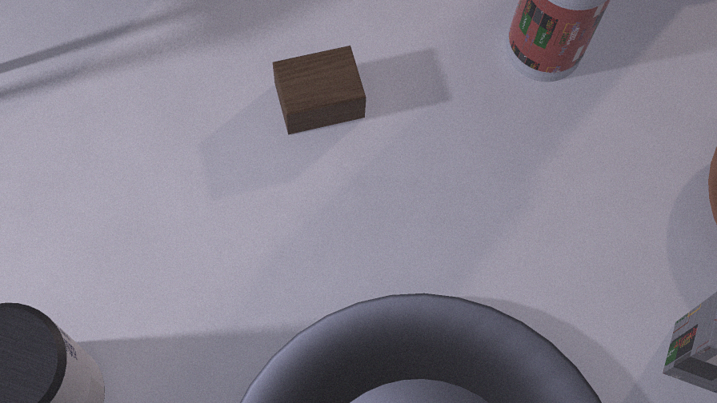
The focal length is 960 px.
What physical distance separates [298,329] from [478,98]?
227 mm

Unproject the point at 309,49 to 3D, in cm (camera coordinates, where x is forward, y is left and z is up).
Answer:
(75.2, 3.9, 12.0)

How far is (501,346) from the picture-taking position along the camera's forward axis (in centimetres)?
65.6

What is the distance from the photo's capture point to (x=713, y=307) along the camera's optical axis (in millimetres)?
602

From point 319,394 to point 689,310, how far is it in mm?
270

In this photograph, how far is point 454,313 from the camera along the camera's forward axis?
661 millimetres

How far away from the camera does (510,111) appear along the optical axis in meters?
0.737

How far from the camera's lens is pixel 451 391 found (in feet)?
2.143

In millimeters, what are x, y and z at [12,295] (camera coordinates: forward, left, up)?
(673, 243, -66)

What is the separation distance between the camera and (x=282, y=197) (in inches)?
27.79

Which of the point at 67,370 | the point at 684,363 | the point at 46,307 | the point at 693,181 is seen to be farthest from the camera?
the point at 693,181

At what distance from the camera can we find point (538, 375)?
0.649 metres

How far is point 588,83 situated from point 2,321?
462 mm

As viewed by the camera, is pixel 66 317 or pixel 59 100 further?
pixel 59 100

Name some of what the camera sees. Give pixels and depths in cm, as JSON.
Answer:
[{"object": "block", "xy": [319, 89], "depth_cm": 70.0}]

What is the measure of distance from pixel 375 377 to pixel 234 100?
9.39 inches

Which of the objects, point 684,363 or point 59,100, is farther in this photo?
point 59,100

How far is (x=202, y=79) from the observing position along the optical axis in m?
0.740
